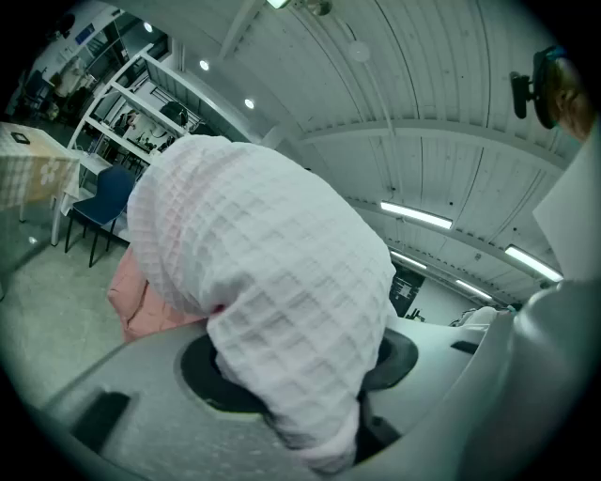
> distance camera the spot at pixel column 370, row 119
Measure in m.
1.3
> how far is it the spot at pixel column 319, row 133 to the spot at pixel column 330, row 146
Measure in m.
0.4
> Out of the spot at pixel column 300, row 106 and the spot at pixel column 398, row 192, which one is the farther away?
spot at pixel column 398, row 192
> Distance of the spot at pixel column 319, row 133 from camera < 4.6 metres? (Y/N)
Y.
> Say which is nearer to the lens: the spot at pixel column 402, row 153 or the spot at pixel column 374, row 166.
spot at pixel column 402, row 153
